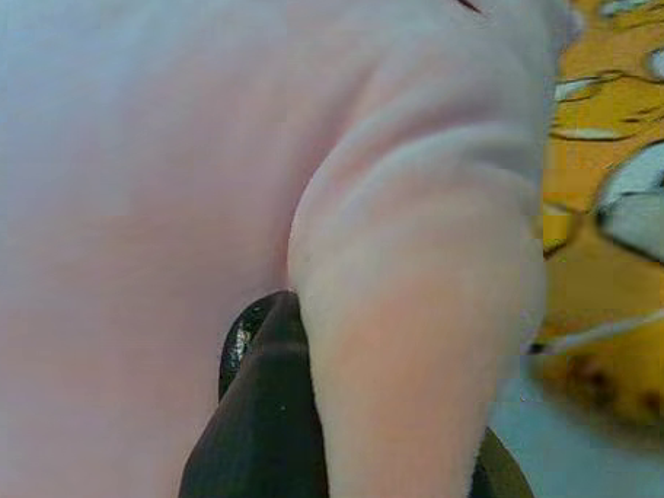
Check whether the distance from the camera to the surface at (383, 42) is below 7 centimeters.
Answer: No.
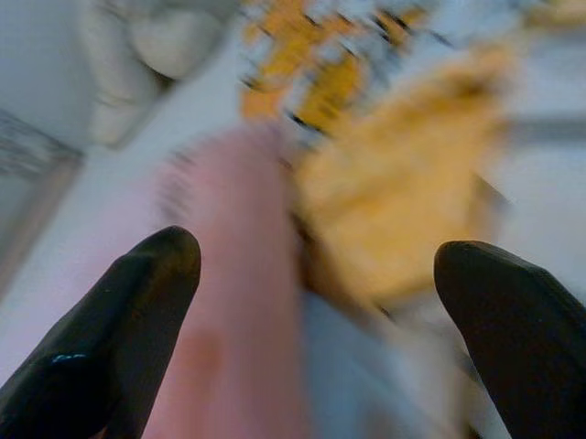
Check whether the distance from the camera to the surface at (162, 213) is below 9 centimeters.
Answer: No.
